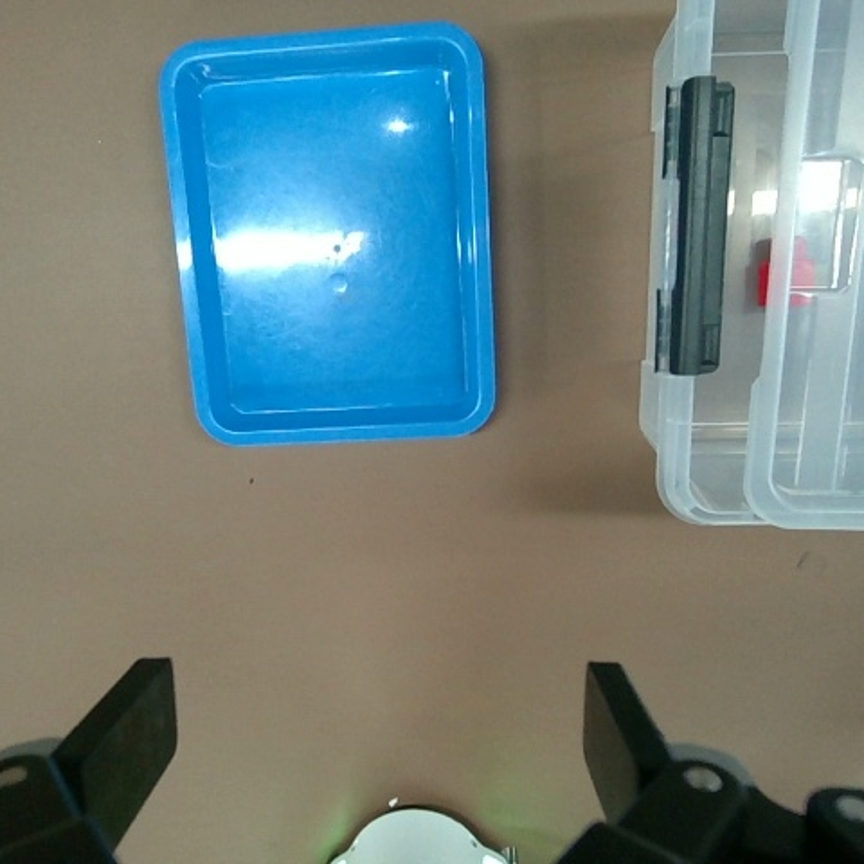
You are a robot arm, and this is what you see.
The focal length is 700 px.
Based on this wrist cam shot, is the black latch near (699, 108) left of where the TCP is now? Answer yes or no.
no
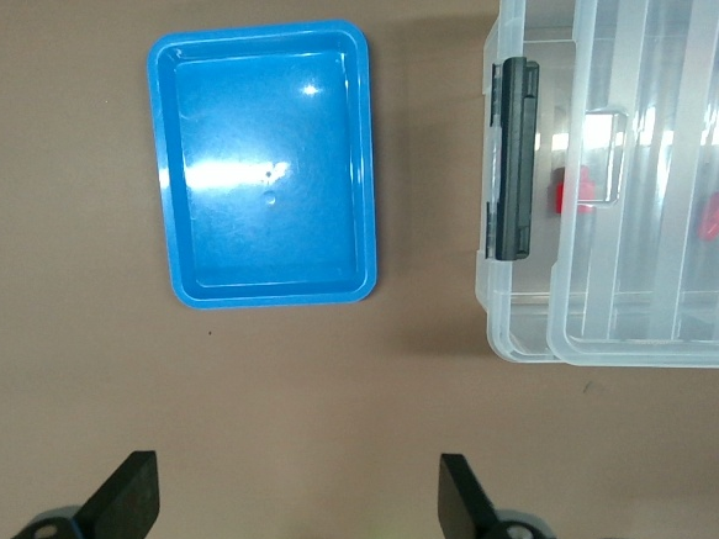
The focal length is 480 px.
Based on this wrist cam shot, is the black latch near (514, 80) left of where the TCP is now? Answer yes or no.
no
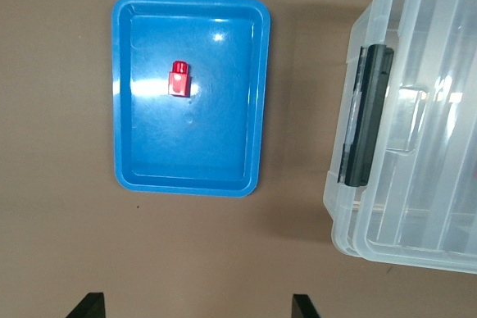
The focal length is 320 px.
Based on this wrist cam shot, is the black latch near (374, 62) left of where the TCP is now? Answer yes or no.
no
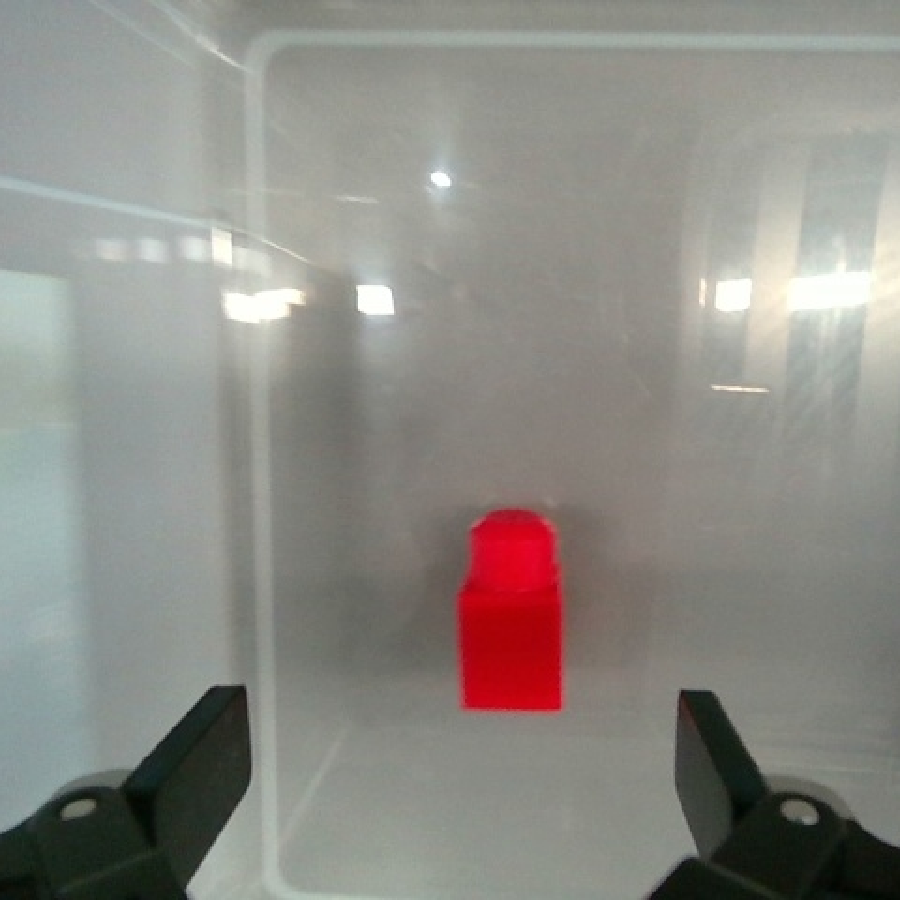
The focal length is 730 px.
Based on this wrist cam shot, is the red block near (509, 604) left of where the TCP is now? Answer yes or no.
no
